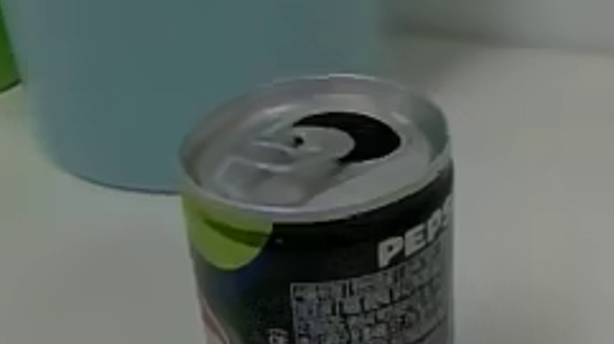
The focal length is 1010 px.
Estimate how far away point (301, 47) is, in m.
0.359
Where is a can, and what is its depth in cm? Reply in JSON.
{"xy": [324, 248], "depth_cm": 17.4}
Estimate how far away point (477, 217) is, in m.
0.346
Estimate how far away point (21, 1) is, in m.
0.358
